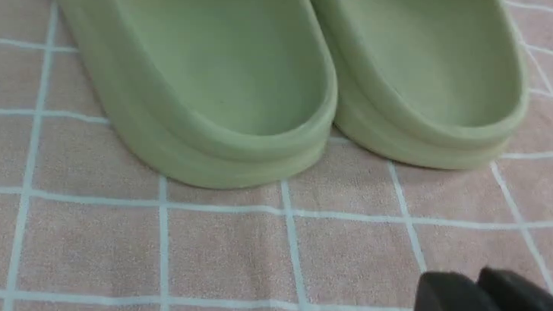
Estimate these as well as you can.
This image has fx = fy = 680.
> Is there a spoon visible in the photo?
No, there is no spoon.
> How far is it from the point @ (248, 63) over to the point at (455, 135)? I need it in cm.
8.8cm
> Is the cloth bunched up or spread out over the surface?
The cloth is spread out over the surface.
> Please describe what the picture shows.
The picture shows two smooth, pale green objects with rounded ends and raised rims side by side on a pinkish cloth with a light grid pattern, with a dark gripper tip at the lower right edge.
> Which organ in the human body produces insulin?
The pancreas
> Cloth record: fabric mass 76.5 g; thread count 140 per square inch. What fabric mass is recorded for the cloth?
76.5 g
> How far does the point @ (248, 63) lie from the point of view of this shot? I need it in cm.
It's 28.7cm away.
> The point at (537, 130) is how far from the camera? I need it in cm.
Somewhere near 33.6cm.
